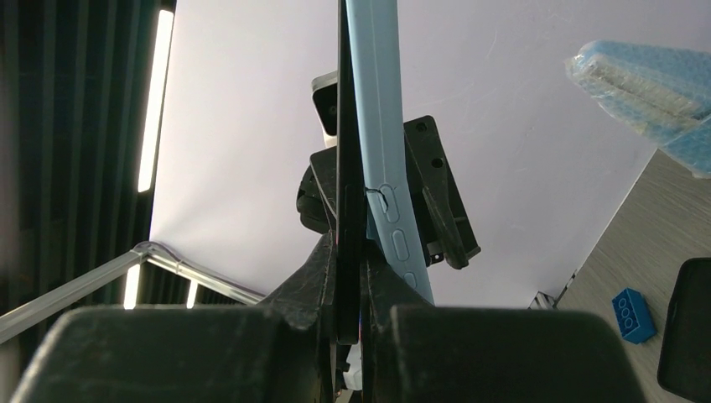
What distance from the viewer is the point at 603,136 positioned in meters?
0.649

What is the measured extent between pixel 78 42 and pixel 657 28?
7.391ft

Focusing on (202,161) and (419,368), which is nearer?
(419,368)

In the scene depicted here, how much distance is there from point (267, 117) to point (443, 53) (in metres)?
0.374

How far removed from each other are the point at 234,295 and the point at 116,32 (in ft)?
6.073

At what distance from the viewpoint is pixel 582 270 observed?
0.640 m

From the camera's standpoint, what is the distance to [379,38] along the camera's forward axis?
0.095m

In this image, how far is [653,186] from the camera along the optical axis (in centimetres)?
54.3

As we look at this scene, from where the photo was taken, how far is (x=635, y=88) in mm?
411

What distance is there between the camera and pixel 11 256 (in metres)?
1.874

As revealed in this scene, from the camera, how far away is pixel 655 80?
1.313 ft

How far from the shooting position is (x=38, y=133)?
5.882ft

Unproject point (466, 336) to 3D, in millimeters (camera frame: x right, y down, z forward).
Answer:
(10, 12, 33)

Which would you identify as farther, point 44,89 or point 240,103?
point 44,89

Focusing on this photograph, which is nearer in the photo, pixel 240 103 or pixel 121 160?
pixel 240 103

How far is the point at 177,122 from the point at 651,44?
92.3cm

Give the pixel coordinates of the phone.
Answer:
[352, 126]

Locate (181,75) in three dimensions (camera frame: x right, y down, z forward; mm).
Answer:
(-379, -274, 775)
